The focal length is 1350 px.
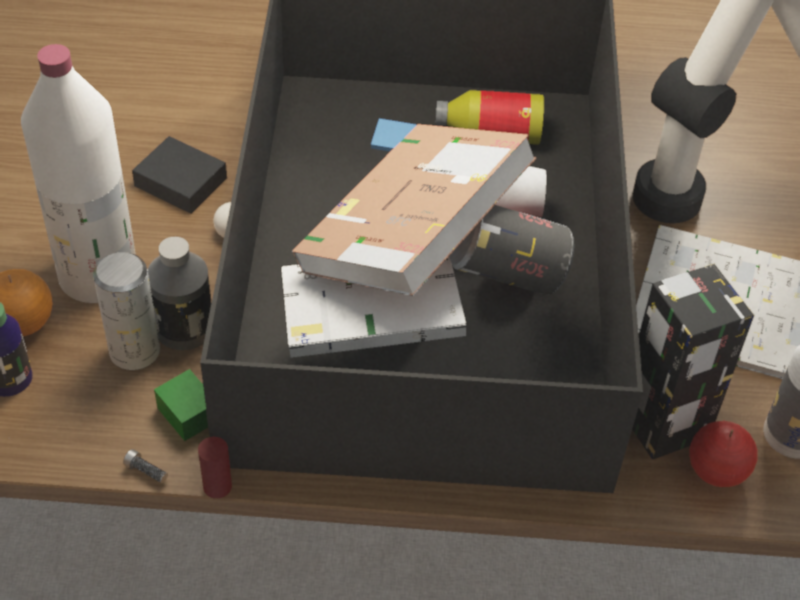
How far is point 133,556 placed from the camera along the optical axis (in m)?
2.069

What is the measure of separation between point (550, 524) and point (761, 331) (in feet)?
1.129

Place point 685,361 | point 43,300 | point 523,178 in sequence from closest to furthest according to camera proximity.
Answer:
point 685,361, point 43,300, point 523,178

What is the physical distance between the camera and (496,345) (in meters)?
1.462

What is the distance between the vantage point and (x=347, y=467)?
134.0 centimetres

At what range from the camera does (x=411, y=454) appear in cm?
131.6

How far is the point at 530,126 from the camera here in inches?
64.03

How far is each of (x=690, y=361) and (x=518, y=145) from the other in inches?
10.99

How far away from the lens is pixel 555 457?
4.286 ft

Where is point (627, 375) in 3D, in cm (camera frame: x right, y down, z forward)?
(21.6, 7.2, 128.3)

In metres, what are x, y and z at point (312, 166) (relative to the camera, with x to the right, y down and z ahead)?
(-0.105, -0.161, 1.630)

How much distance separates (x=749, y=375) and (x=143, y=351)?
64.3cm

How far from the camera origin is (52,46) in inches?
50.52

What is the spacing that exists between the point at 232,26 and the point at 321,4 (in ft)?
0.657

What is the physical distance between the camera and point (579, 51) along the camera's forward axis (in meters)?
1.680

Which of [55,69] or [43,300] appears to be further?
[43,300]

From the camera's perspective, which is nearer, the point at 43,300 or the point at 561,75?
the point at 43,300
